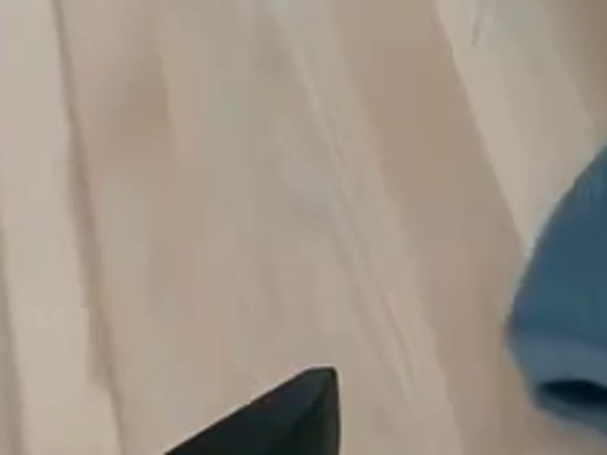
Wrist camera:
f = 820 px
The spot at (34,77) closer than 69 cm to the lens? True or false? true
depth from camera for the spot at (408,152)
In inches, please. 14.8 in
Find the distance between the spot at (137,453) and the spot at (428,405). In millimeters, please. 132 mm
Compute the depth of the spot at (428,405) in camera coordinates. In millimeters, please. 331 mm
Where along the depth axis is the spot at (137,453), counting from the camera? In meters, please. 0.373 m
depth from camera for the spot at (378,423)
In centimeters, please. 33.6 cm
